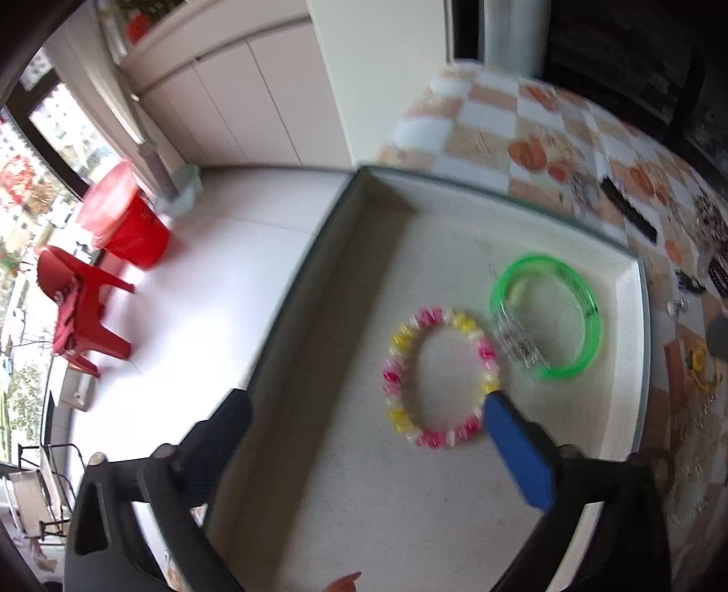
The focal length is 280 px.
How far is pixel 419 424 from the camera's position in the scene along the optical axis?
0.135 metres

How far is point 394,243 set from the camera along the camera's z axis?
0.583 ft

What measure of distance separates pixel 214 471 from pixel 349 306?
0.382 ft

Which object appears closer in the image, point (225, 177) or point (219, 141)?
point (219, 141)

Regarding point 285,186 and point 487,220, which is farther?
point 285,186

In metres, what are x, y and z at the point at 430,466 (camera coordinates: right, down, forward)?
(0.033, 0.080, 0.127)

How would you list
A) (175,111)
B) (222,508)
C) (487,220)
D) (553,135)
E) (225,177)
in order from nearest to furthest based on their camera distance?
(222,508)
(487,220)
(553,135)
(175,111)
(225,177)

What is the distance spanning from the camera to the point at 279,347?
13.9cm

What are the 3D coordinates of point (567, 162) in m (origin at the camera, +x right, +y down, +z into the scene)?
(0.199, -0.148, 0.197)

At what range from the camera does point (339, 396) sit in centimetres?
14.7

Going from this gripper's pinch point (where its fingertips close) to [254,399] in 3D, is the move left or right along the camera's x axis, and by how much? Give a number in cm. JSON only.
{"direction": "left", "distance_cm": 5.6}

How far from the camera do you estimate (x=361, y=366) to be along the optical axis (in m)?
0.151

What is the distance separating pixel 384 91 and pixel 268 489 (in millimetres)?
650

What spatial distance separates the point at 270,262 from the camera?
0.907 m

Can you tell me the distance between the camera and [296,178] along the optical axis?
1022 mm

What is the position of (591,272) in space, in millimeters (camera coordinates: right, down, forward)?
(160, -28, 152)

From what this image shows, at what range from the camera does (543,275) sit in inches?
6.14

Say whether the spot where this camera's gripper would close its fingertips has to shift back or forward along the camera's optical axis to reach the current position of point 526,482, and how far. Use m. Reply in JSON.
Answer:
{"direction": "back", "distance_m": 0.065}

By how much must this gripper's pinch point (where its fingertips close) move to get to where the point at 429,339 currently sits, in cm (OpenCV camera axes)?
(3.4, -2.0, 2.0)

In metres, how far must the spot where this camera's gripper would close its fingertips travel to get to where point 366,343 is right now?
0.031

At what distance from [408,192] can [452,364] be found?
0.113 m

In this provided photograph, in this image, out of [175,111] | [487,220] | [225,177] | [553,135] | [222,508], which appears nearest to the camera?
[222,508]

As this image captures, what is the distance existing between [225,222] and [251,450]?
1.129 metres

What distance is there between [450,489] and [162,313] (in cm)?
118.5

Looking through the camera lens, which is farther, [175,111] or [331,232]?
[175,111]

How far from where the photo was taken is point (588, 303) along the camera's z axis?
0.136 meters

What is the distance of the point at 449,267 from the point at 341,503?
0.151 m
